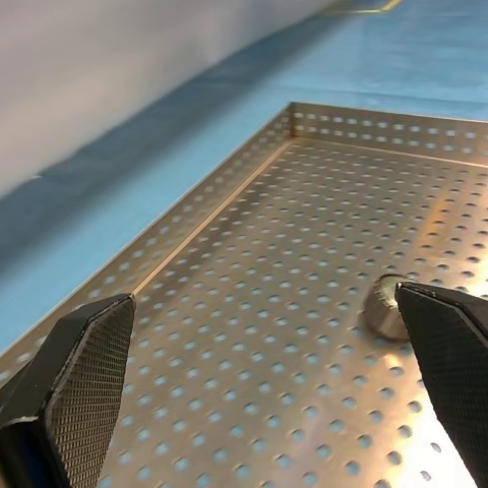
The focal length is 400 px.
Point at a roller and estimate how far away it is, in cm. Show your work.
Pixel: (387, 304)
Edge pixels: (384, 337), (385, 274)
Size in the image = √((385 - 384)² + (337 - 274)²) = 63 px
Physical size ≈ 4.0 cm
Distance = focal length · physical size / size in the image = 400 · 4.0 / 63 = 25.4 cm
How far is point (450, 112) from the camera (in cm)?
45.9
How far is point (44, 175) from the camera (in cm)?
49.3
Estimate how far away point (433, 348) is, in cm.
8.8
